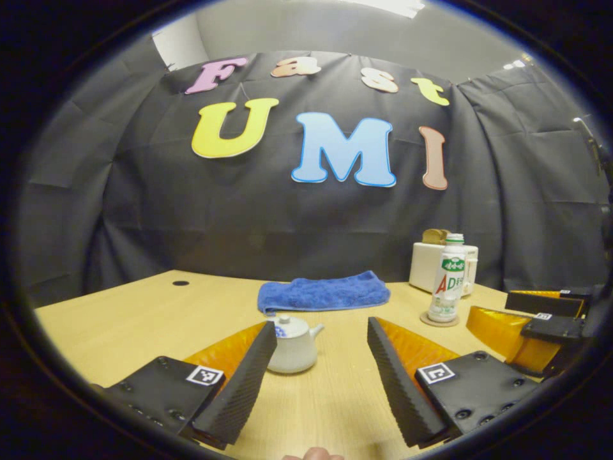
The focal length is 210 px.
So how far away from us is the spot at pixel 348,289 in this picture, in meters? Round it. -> About 0.53 meters.
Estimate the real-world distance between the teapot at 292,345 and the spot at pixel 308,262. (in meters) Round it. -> 0.47 meters or so.
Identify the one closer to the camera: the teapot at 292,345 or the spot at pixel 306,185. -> Should be the teapot at 292,345.
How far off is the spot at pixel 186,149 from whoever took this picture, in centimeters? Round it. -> Looks like 65 centimeters.
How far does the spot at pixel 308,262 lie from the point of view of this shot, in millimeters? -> Its depth is about 687 millimeters.
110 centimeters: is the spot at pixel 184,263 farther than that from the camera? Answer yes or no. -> no
